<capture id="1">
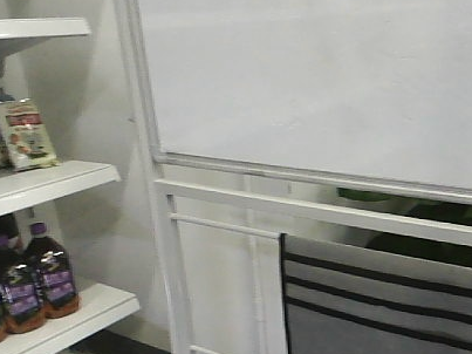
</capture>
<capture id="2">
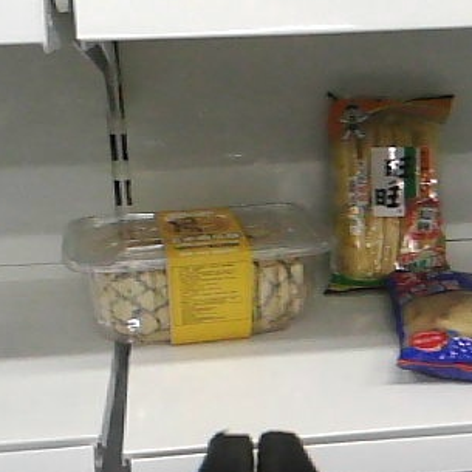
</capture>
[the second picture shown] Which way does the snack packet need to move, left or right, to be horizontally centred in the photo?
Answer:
left
